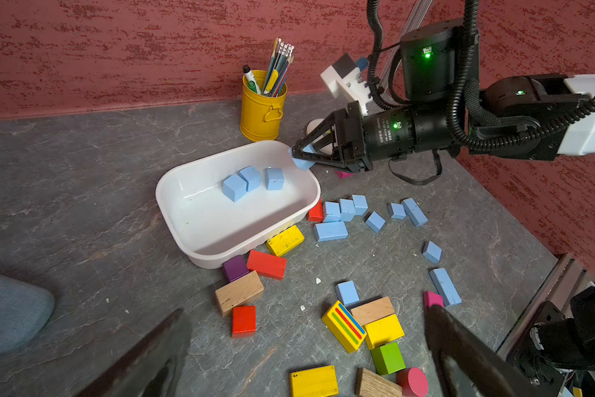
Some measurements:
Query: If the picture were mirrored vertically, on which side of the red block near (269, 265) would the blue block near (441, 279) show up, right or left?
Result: right
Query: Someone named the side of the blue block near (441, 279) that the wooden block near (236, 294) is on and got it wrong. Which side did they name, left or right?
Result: right
